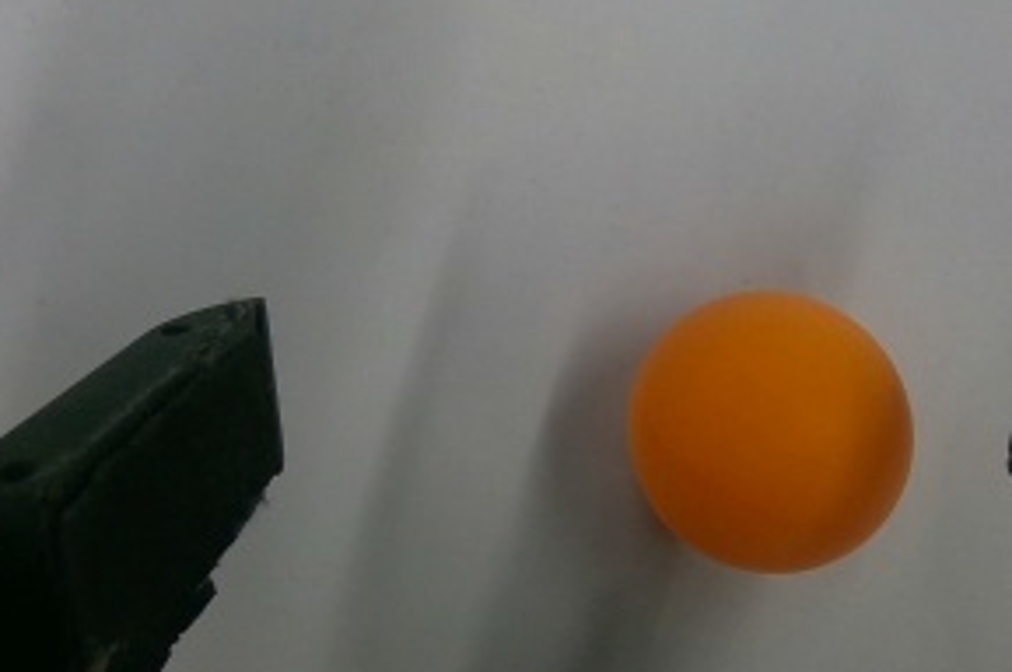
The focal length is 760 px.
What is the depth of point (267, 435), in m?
0.084
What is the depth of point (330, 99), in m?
0.140
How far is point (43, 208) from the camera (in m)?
0.138
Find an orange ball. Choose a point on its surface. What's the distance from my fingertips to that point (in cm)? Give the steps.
Where the fingertips would meet: at (642, 327), depth ~ 11.4 cm
Orange ball: at (772, 425), depth ~ 9.9 cm
Ahead = object depth - fingertip depth = 9.9 - 11.4 = -1.5 cm
Right of the fingertips ~ 1.6 cm
Down from the fingertips ~ 1.2 cm
Straight-line distance = sqrt(ahead**2 + right**2 + down**2) = sqrt((-1.5)**2 + 1.6**2 + 1.2**2) = 2.5 cm
